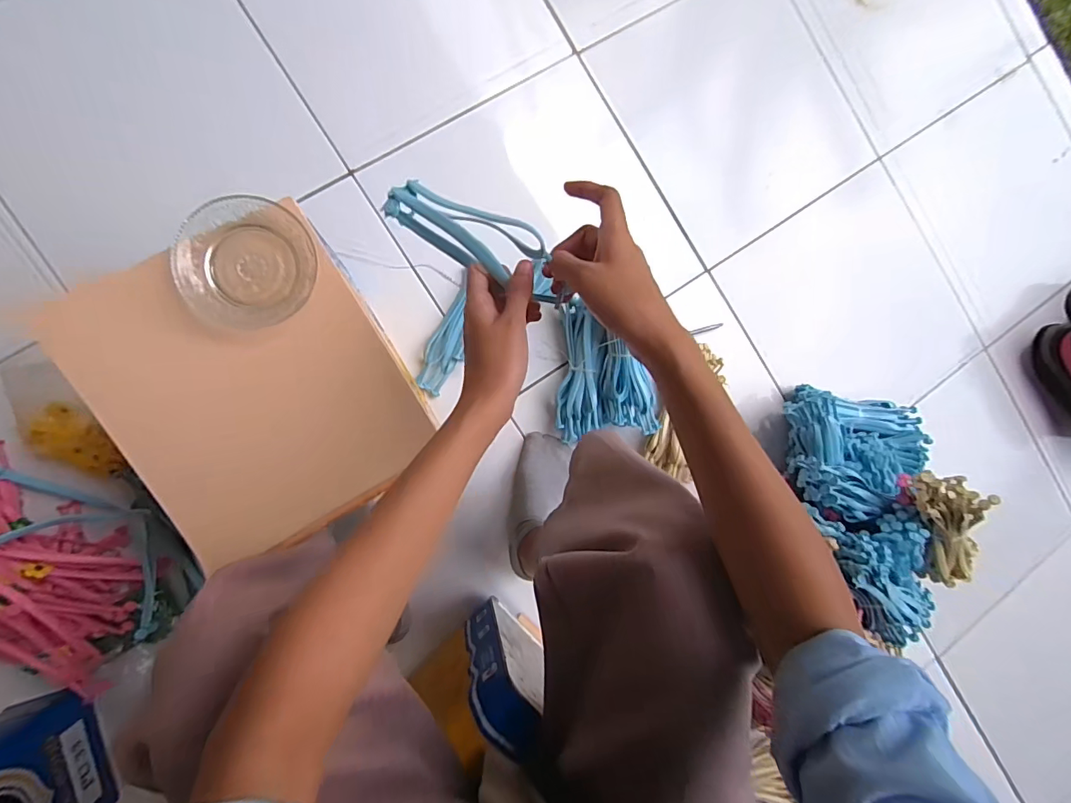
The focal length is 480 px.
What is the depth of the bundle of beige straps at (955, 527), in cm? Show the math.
Opposite edges: (954, 475), (953, 586)
Real span ≈ 15.2 cm
Span in the image = √((954 − 953)² + (586 − 475)²) = 111 px
Depth = focal length × real span / span in the image = 480 × 15.2 / 111 = 65.7 cm
